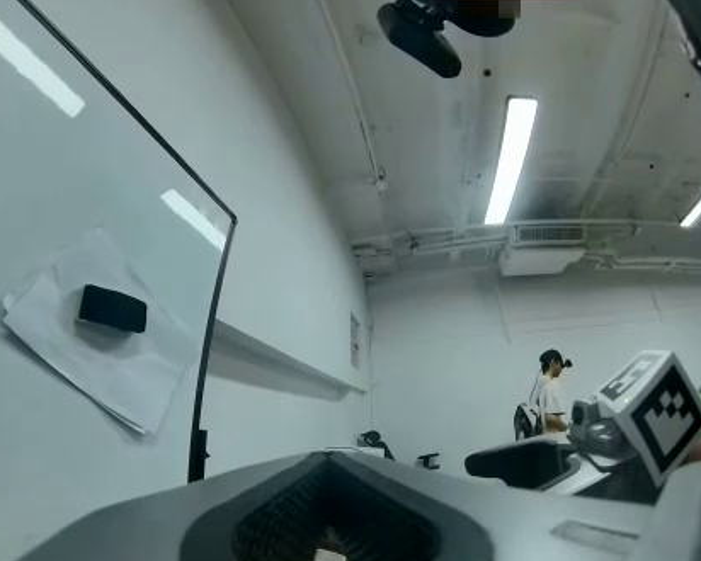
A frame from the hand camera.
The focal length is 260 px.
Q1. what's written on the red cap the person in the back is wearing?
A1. the cap on the person in the back is black, not red, and no writing can be made out on it.

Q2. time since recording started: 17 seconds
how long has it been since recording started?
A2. it's been 17 seconds since recording started.

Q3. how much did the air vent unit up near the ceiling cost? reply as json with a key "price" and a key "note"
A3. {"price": null, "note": "can't tell the price from a photo"}

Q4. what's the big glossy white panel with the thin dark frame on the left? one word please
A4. whiteboard

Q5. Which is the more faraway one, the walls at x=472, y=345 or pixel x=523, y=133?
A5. The walls at x=472, y=345.

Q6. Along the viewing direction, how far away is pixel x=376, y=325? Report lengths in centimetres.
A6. 354 centimeters.

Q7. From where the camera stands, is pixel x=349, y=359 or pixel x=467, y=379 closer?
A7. Pixel x=349, y=359.

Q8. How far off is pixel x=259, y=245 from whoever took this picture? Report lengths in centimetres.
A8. 117 centimeters.

